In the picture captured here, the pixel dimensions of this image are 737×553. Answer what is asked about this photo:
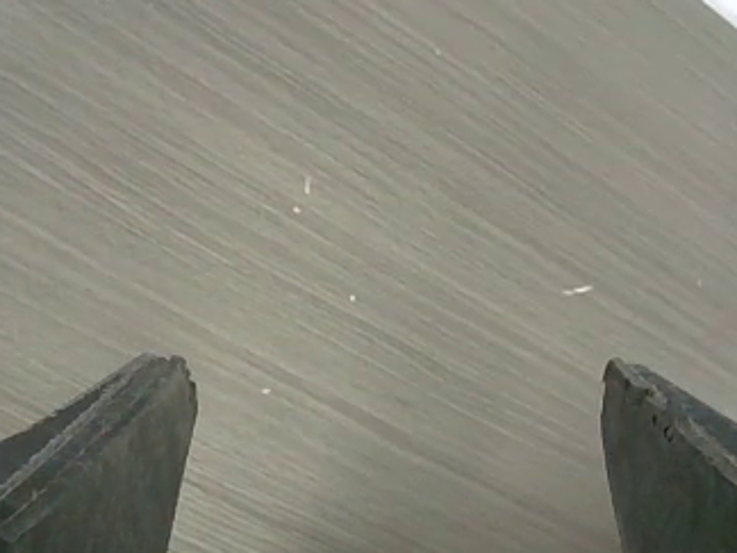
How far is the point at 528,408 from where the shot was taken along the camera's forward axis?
50.7 centimetres

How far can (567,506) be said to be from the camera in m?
0.496

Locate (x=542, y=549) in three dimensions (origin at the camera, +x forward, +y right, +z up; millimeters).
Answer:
(478, 94, -148)

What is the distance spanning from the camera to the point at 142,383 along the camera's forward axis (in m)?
0.133

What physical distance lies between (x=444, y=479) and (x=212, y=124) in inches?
8.80

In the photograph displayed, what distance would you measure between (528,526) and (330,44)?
0.299 meters

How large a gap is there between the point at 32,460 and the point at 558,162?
520 mm

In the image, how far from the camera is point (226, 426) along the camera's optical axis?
42.5 cm

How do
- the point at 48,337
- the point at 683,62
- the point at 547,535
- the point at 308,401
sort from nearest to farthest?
the point at 48,337
the point at 308,401
the point at 547,535
the point at 683,62

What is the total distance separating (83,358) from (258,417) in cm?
8.5

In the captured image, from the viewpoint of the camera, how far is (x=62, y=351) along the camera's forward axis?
0.404 metres

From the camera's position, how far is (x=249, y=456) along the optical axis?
42.5 centimetres

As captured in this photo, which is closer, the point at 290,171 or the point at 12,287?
the point at 12,287

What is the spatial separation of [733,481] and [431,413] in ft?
1.276

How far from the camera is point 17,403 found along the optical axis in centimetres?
38.8

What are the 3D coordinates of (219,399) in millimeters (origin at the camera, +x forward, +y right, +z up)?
(428, -70, -58)

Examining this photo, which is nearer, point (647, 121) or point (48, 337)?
point (48, 337)

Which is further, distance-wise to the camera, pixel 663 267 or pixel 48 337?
pixel 663 267

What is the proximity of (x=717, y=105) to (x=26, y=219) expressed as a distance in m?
0.519

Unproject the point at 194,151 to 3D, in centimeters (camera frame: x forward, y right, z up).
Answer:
(46.7, -9.0, 6.5)

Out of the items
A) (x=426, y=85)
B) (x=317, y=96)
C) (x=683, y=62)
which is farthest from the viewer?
(x=683, y=62)

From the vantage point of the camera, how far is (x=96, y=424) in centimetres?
11.5

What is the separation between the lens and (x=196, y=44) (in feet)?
1.610
